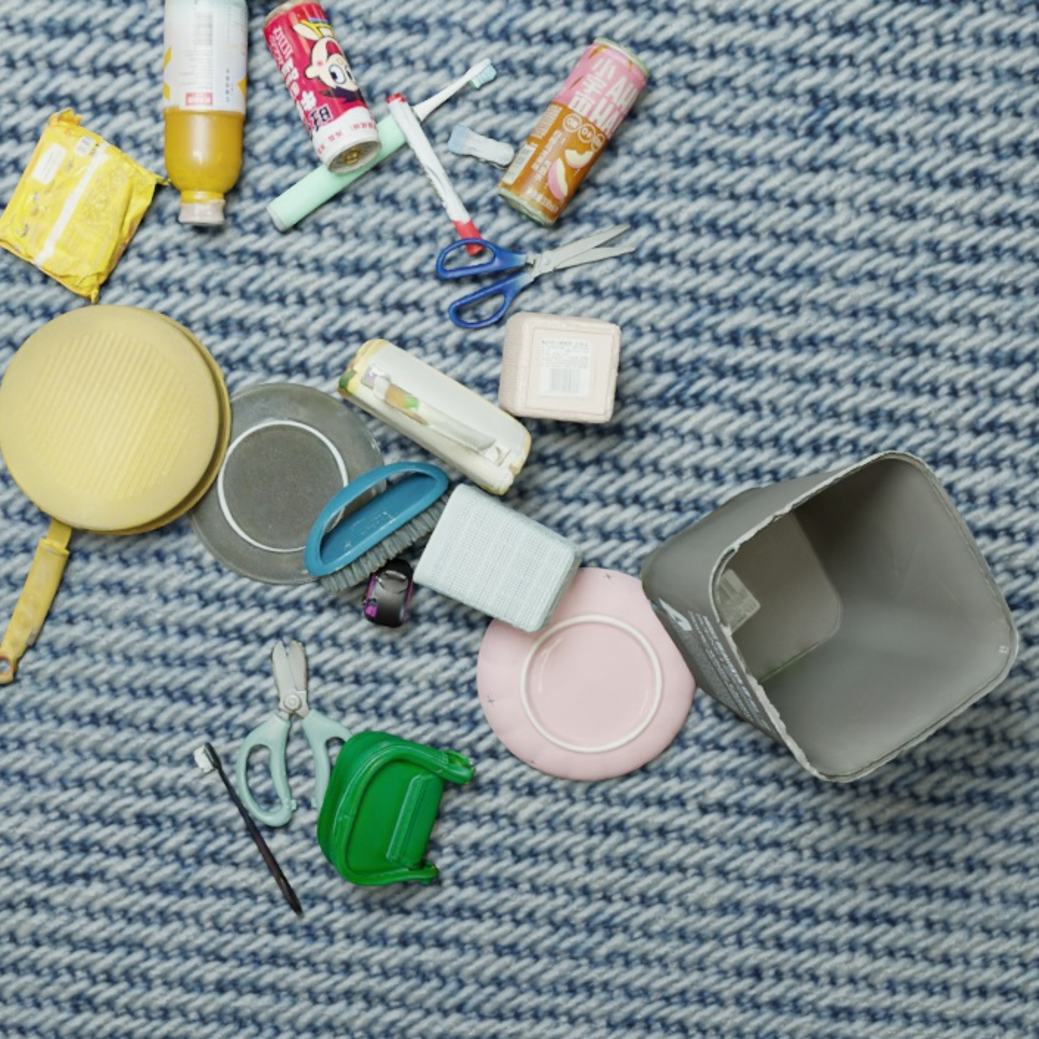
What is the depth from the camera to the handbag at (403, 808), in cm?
117.5
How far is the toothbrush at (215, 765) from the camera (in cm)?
121.5
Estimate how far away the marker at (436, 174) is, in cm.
112.2
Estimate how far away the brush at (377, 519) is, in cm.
113.9
